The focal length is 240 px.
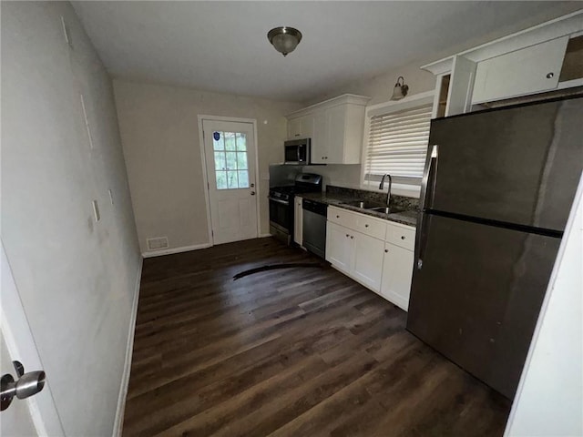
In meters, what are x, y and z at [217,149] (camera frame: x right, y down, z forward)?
(-1.17, -1.08, 3.78)

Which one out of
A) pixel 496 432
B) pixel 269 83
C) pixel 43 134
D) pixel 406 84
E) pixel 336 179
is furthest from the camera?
pixel 336 179

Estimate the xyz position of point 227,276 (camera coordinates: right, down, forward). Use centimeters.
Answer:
(-80, 72, 300)

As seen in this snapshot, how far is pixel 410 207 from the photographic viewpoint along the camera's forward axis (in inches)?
106

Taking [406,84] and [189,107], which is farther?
[189,107]

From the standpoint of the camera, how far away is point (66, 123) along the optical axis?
1174mm

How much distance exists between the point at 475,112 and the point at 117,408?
2695mm

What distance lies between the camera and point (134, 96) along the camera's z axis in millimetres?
3129

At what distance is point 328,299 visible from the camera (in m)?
2.51

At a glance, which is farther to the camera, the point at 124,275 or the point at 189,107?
the point at 189,107

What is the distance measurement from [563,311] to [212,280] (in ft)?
9.34

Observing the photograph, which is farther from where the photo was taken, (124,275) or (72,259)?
(124,275)

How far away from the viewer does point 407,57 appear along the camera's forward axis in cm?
241

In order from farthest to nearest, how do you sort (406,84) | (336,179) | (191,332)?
(336,179), (406,84), (191,332)

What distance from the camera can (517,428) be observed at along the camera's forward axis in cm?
74

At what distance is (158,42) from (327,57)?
1.57m

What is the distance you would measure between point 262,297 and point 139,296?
1.32 m

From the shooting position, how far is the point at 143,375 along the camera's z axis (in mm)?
1631

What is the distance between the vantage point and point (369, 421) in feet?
4.43

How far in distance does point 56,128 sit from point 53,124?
0.02 metres

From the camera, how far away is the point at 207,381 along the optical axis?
1.59m

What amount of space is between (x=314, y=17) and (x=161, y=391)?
2.76 meters

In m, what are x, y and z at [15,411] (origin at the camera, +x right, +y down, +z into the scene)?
(-0.61, 0.43, 0.53)
